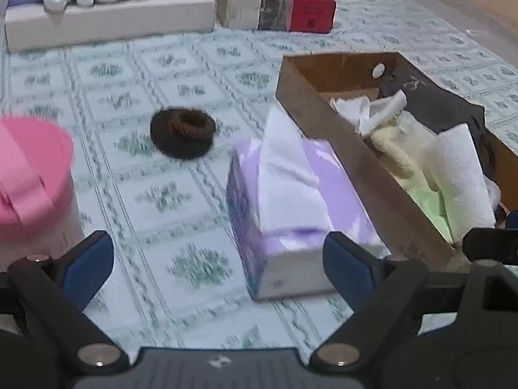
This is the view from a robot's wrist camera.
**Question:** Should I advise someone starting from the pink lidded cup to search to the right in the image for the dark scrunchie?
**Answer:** yes

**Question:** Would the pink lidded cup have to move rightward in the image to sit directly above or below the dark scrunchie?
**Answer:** yes

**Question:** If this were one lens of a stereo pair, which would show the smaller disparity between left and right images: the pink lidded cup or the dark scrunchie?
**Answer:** the dark scrunchie

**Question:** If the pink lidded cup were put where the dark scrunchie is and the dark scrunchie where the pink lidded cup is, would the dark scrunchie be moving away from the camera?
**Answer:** no

